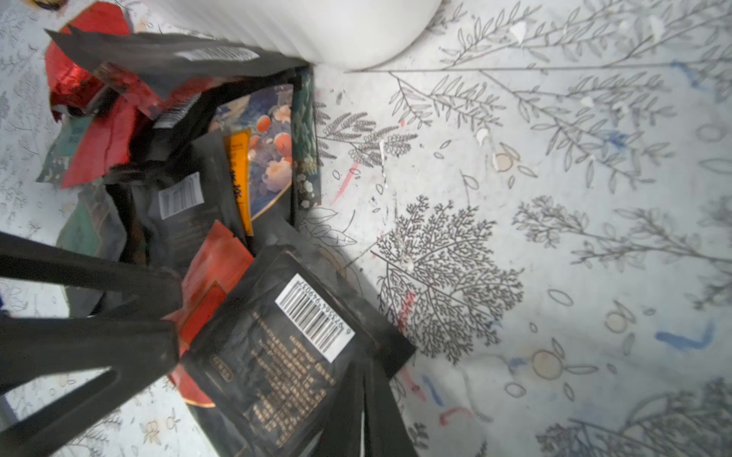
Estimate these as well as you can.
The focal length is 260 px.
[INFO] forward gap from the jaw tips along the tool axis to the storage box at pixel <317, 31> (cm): 7
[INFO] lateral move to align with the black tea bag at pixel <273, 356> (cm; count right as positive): -4
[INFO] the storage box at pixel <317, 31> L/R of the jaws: left
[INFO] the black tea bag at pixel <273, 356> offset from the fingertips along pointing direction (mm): 15
